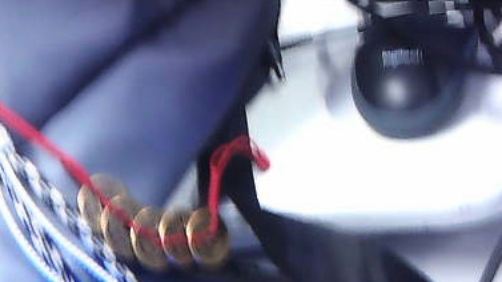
Prompt: Estimate the mouse's real width, not how big it looks in the image. Tell me briefly.
Response: Approximately 2.2 inches.

Prompt: Camera distance of the mouse? Answer in a sentence.
Response: The depth is 11.7 inches.

